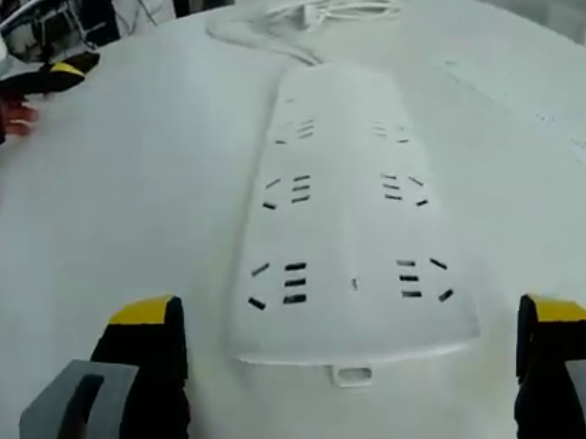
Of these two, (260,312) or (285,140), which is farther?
(285,140)

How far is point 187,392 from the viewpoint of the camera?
0.112 meters

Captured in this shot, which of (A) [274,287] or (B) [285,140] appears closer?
(A) [274,287]

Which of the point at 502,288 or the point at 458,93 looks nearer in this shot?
the point at 502,288

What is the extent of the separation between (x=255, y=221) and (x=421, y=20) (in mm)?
477

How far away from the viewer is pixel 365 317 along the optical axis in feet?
0.315

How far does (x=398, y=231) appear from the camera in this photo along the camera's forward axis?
115mm

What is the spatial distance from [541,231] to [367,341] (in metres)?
0.132

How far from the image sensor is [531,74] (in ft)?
0.855

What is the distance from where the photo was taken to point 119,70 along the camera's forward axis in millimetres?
351

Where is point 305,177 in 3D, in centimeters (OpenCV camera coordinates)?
(0.6, -2.0, 14.0)

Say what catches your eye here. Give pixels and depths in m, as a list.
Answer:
- white strip (354, 238): 0.116 m
- round white desk (109, 203): 0.187 m

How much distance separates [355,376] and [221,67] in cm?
31.9

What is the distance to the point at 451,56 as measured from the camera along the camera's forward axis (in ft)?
0.949

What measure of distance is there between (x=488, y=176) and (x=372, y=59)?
0.645 feet

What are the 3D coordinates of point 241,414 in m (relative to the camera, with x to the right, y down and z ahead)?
(-0.025, 0.081, 0.106)

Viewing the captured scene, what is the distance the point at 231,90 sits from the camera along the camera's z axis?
26.3 centimetres

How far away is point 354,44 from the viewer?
317 millimetres
